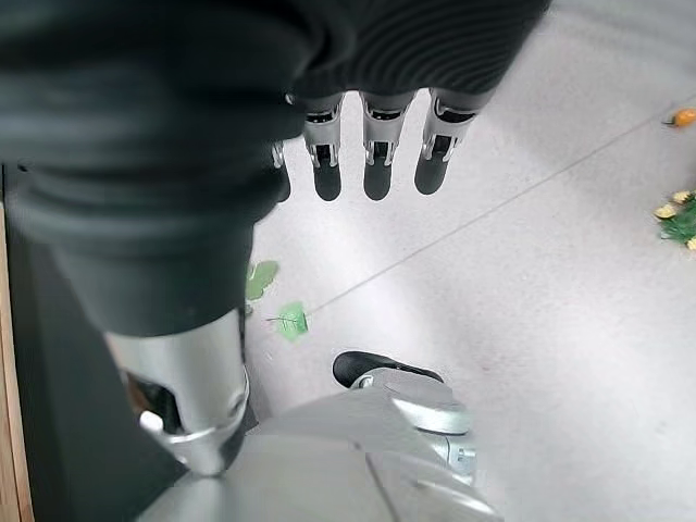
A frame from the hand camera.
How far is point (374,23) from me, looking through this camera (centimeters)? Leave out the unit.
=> 6.1
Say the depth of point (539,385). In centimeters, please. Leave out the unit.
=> 55.2
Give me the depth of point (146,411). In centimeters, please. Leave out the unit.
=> 7.2
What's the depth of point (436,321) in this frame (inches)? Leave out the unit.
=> 24.5
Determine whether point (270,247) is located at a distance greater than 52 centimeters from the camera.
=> yes
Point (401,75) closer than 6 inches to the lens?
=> yes
